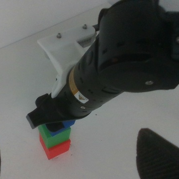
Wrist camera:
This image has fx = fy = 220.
Operator: Would moving the gripper 600 millimeters in its pointing direction leave it still before the red cube located at <55, 148>? Answer yes or no.
Robot: no
Operator: how much do we shift the wrist sideways to center the fingers on the red cube located at <55, 148>
(in mm)
Robot: 14 millimeters to the left
